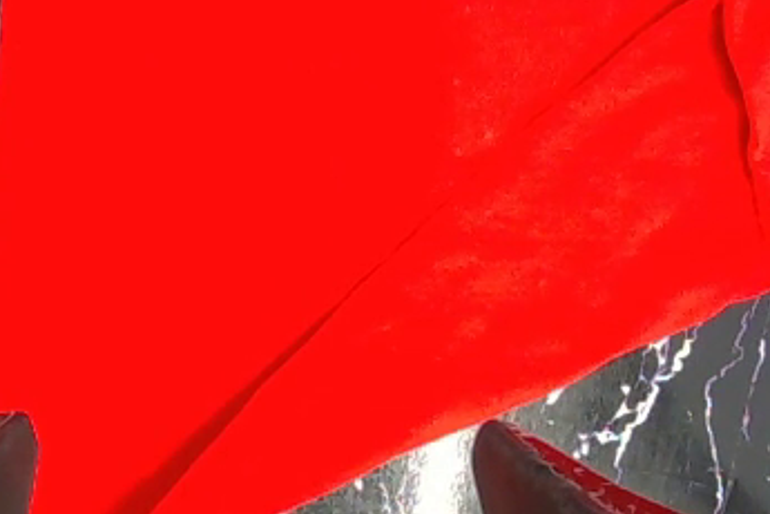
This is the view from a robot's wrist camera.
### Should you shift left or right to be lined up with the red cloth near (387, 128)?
The side of the gripper that the red cloth near (387, 128) is on is the right.

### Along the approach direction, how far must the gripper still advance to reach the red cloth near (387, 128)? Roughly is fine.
In the gripper's forward direction, the gap from the tips to the red cloth near (387, 128) measures 0.16 meters.

